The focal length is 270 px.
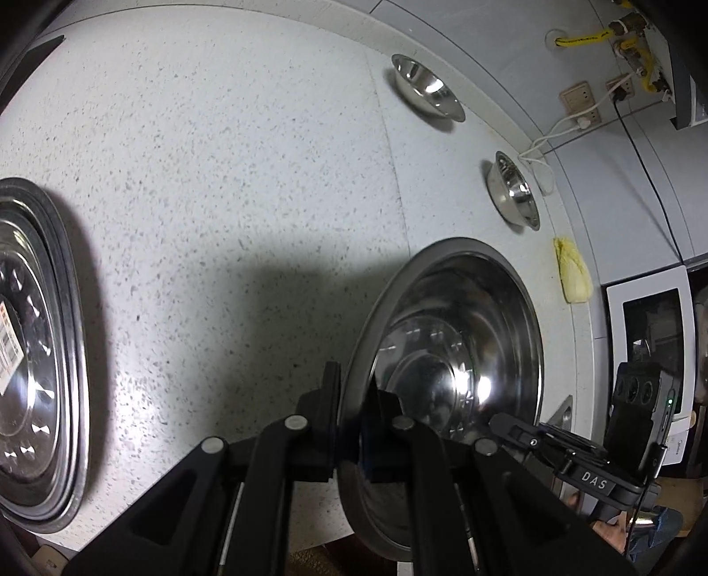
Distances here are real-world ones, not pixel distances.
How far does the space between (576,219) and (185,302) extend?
29.85 inches

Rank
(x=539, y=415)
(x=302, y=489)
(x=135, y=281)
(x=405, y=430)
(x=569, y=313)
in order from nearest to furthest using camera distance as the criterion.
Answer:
(x=405, y=430) < (x=135, y=281) < (x=302, y=489) < (x=539, y=415) < (x=569, y=313)

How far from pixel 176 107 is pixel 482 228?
325 millimetres

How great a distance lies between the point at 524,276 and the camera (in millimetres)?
330

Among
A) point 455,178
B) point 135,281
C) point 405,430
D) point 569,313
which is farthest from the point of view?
point 569,313

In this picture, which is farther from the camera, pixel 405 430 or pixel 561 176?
pixel 561 176

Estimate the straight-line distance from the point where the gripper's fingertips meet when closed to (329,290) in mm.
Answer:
52

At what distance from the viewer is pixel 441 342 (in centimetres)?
18.0

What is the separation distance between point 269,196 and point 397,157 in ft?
0.454

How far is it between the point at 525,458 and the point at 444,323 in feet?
0.387

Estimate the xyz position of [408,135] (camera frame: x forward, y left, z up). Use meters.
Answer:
(0.250, -0.061, 0.172)

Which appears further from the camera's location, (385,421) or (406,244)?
(406,244)

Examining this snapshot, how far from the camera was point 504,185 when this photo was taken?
297mm

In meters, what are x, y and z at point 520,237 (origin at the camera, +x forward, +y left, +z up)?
(0.354, -0.259, 0.091)

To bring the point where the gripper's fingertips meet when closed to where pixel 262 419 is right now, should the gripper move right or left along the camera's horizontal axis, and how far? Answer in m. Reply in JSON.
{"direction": "left", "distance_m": 0.046}

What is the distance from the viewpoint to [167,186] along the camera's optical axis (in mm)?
121

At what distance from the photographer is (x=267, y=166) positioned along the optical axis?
158mm

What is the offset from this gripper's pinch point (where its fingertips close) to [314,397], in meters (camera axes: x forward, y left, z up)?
(-0.038, 0.013, -0.001)

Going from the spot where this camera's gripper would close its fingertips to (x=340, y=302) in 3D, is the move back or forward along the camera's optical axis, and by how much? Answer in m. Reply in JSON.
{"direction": "forward", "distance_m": 0.035}

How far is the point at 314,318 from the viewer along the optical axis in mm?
155

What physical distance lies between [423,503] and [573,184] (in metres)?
0.770

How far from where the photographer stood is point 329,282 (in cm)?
16.5

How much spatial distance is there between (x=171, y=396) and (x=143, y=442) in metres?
0.031

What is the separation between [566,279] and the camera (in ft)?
1.481

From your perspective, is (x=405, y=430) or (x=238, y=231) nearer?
(x=405, y=430)

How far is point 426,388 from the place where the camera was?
6.82 inches

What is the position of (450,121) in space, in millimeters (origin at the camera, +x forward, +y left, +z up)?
(326, -147, 262)
